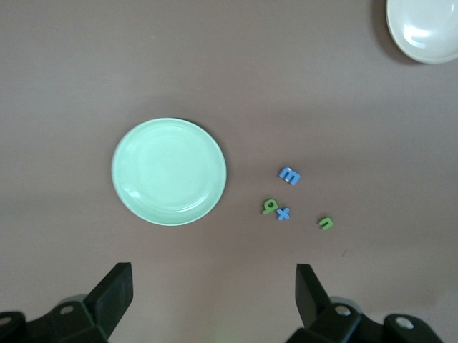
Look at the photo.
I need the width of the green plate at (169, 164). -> The green plate at (169, 164): about 20.1 cm.
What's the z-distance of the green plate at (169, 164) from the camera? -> It's 51.4 cm away.
